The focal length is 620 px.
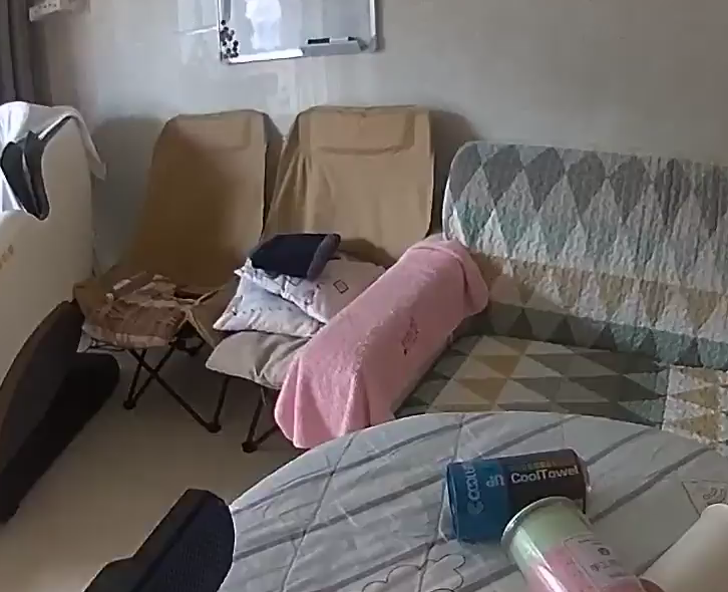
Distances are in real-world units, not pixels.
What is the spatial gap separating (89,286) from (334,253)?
0.883 m

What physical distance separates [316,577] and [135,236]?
192.0 cm

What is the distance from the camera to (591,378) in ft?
4.270

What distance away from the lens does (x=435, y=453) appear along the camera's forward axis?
23.41 inches

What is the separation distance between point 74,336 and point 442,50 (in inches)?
56.93

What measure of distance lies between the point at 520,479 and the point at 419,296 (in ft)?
2.815

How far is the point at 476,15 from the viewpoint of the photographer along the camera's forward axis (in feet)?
4.997

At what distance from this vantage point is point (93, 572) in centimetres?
138.6

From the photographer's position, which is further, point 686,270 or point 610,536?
point 686,270

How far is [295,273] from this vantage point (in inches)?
62.20

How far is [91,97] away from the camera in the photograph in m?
2.355

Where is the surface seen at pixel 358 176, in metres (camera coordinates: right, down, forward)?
(-0.021, -0.345, 1.773)

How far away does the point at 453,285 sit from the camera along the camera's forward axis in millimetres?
1436

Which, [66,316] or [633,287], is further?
[66,316]

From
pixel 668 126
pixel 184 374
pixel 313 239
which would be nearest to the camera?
pixel 668 126

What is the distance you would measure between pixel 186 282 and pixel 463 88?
110.3 cm

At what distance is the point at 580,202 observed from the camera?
1.411 m

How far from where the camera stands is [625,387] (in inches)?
49.42

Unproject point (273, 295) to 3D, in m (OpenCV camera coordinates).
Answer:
(-0.239, -0.002, 1.615)

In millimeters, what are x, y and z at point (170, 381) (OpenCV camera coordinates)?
(-686, 291, 2092)

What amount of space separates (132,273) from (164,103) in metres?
0.635

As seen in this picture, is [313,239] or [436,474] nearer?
[436,474]

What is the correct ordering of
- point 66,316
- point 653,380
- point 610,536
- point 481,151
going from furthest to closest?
point 66,316
point 481,151
point 653,380
point 610,536
